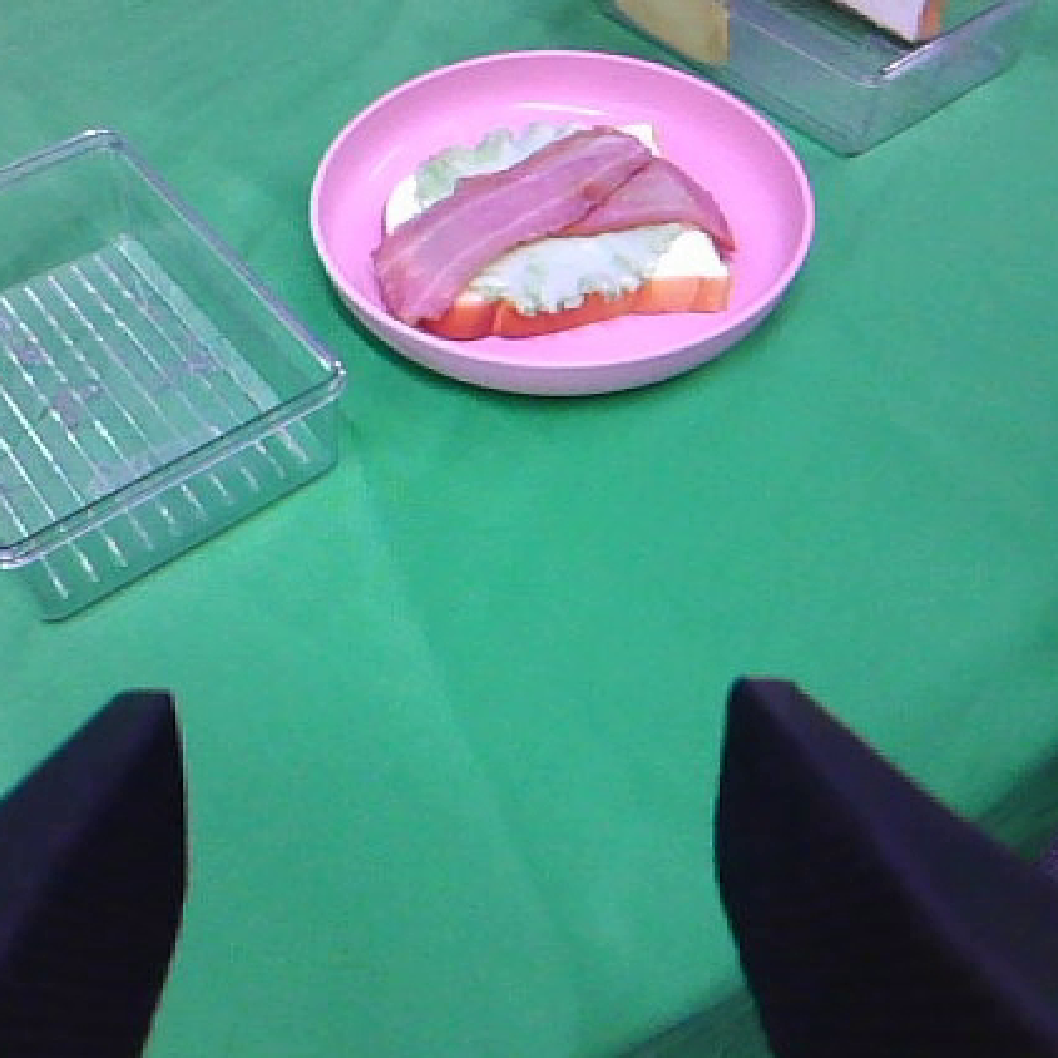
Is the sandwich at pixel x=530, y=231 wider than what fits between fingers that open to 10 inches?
No

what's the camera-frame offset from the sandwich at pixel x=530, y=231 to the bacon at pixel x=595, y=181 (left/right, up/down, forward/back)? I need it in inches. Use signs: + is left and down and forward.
[-1.1, -0.9, +0.4]

